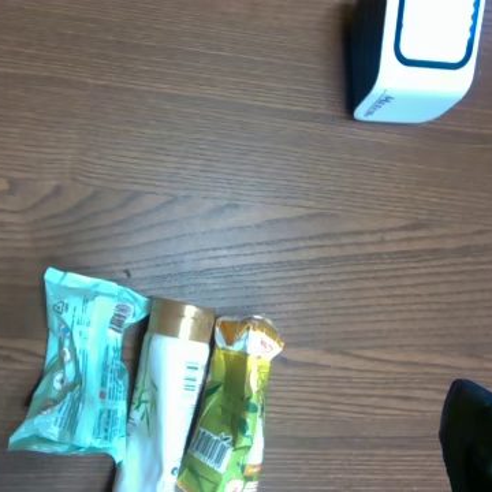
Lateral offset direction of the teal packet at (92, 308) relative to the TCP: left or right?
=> Going by the photo, left.
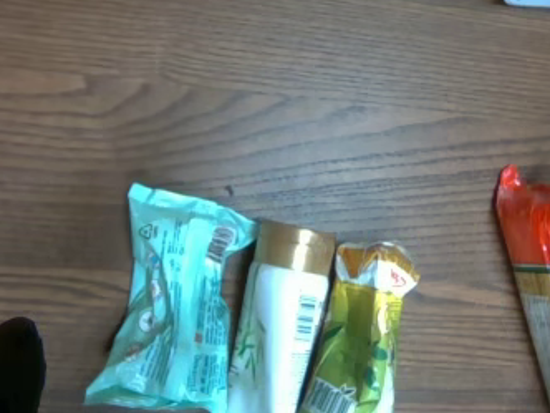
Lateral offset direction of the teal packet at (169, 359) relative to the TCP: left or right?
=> Going by the photo, left.
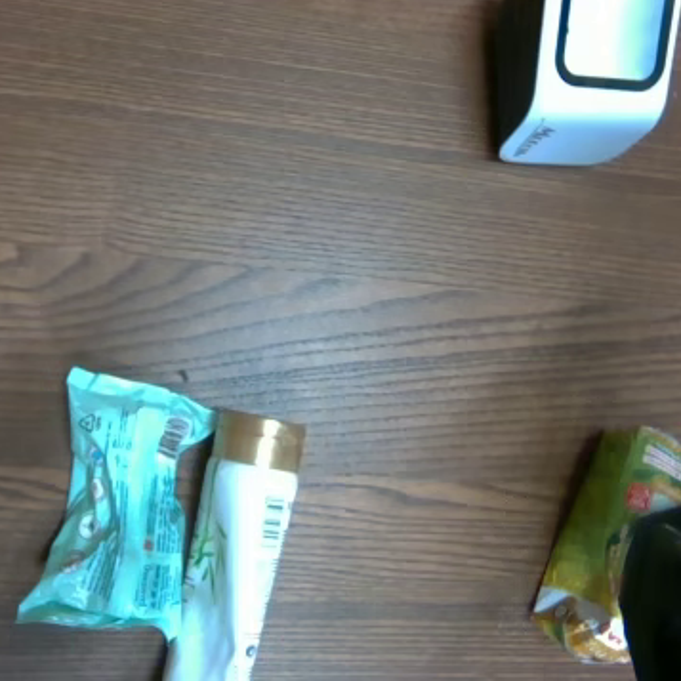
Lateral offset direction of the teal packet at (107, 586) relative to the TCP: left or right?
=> Going by the photo, left.
